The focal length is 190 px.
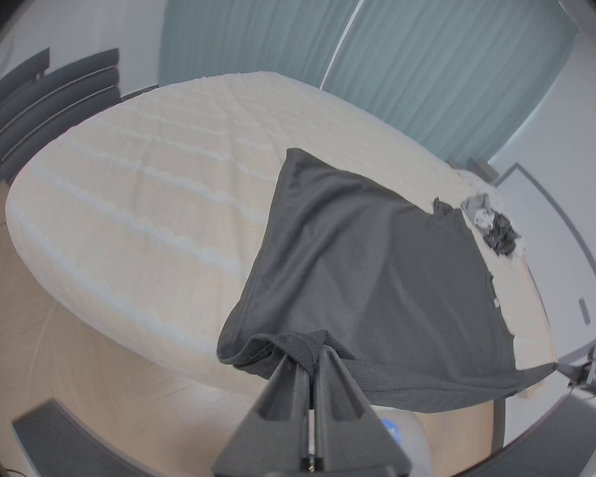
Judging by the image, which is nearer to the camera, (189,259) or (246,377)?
(246,377)

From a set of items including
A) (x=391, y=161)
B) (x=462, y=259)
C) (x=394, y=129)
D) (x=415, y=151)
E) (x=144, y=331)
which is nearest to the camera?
(x=144, y=331)

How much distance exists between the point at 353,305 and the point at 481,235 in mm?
758

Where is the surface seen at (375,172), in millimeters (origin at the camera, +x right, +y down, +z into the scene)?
(190, -166, 431)

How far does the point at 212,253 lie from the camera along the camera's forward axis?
6.92 inches

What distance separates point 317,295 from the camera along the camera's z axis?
7.15 inches

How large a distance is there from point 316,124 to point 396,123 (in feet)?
4.330

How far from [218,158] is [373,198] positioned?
272mm

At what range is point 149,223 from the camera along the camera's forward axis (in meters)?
0.169

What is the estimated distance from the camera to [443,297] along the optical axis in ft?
0.791

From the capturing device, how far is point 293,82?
0.943m

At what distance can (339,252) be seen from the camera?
0.221 metres

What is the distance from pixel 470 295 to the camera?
0.898 feet

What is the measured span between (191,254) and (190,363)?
0.101 m

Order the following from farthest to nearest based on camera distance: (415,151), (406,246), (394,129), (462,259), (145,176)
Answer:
(394,129), (415,151), (462,259), (406,246), (145,176)

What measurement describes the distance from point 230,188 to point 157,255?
0.123 meters

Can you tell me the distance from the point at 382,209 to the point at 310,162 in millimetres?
153

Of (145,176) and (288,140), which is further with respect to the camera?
(288,140)

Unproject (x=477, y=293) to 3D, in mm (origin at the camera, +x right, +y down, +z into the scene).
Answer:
(390, 112, 289)

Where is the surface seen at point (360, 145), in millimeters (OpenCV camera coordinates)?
(186, -289, 524)

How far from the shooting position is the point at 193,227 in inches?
7.29

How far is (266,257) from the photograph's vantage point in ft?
0.619

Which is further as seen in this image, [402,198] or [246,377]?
[402,198]
